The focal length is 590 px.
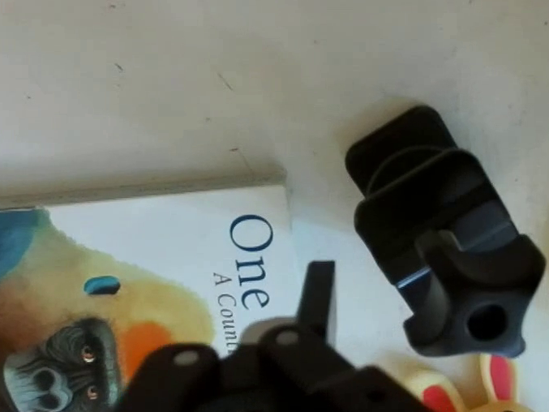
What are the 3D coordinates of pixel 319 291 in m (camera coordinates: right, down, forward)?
(0.011, 0.020, 0.137)

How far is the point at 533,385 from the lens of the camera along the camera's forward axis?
0.967 ft

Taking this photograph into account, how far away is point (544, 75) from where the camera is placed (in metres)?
0.236

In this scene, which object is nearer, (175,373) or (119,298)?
(175,373)

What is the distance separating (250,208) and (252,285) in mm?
37

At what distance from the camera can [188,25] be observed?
23.9 cm

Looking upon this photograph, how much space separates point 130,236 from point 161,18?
0.090 m

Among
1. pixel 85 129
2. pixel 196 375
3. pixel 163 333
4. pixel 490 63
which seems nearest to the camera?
pixel 196 375

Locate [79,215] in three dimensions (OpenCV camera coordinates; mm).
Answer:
(-78, 4, 260)

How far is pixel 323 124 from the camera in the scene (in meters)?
0.250

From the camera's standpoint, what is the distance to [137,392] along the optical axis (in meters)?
0.105

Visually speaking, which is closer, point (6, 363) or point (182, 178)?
point (182, 178)

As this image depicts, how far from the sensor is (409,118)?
239mm

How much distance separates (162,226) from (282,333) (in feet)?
0.489

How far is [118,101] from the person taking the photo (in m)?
0.253

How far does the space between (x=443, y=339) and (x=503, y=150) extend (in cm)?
12.0

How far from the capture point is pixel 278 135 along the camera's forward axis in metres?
0.253

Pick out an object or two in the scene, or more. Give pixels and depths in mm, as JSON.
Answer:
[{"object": "screw", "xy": [495, 290], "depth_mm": 150}, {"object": "book", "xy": [156, 258], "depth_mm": 265}]
